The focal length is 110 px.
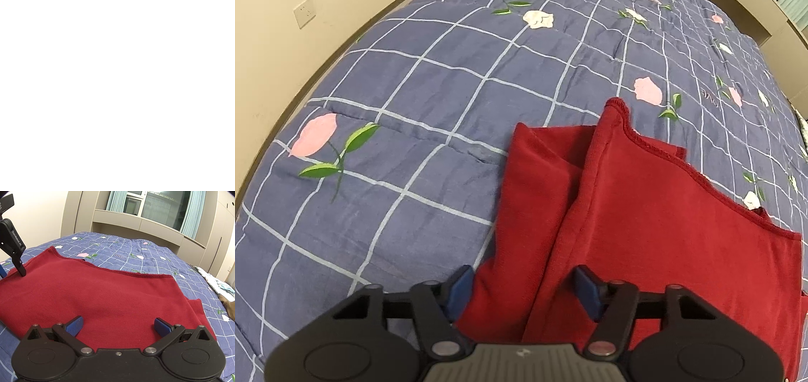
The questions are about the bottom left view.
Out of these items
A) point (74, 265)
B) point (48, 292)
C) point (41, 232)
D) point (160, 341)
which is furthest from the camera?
point (41, 232)

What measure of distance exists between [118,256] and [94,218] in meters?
1.31

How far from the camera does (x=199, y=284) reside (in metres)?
0.42

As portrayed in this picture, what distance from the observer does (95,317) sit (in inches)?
6.10

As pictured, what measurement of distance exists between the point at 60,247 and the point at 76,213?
4.437ft

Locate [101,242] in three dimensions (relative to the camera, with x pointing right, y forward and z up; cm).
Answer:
(-11.2, 66.4, 33.0)

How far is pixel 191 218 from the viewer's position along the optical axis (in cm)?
138.6

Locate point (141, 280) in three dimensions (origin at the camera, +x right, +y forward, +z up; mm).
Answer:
(57, 274, 29)

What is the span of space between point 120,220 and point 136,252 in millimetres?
1032

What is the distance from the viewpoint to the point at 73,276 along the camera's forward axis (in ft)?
0.73

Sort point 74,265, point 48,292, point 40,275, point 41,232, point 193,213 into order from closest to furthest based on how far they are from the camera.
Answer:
1. point 48,292
2. point 40,275
3. point 74,265
4. point 41,232
5. point 193,213

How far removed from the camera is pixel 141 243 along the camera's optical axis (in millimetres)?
912

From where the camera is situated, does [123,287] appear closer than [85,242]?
Yes

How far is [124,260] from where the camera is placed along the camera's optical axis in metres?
0.46

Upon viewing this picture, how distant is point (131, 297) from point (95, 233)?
0.98 metres

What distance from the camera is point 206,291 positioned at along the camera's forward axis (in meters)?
0.37

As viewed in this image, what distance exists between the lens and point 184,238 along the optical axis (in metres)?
1.29

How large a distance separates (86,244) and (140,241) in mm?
623

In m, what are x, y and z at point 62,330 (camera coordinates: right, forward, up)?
(-0.045, 0.077, -0.031)

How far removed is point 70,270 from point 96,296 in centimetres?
10.8

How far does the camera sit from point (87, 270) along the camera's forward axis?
0.26 metres

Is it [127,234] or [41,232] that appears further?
[127,234]

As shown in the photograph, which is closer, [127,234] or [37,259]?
[37,259]
